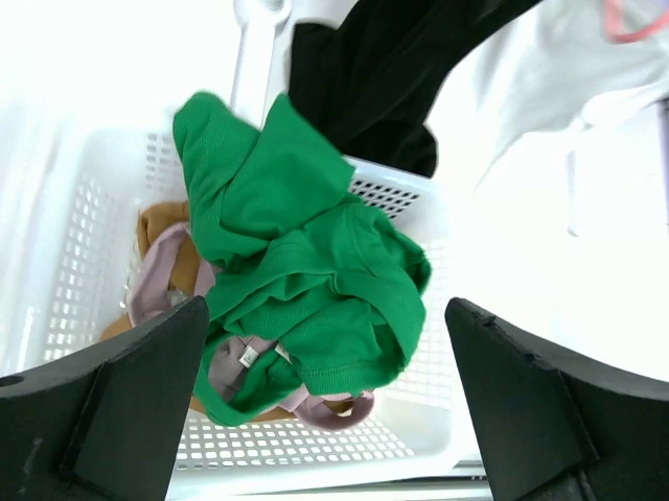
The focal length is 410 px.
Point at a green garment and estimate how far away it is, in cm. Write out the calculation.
Pixel: (321, 277)
Edges: (294, 109), (317, 393)
Apparent size = sqrt((317 - 294)^2 + (393 - 109)^2) = 285 px
True size: about 22.3 cm
Distance = focal length * true size / apparent size = 410 * 22.3 / 285 = 32.1 cm
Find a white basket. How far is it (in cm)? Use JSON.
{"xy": [73, 258], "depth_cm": 28.7}
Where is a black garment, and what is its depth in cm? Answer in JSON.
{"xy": [368, 77], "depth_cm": 40.1}
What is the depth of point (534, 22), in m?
0.406
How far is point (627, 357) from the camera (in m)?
0.636
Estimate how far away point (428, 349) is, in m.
0.392
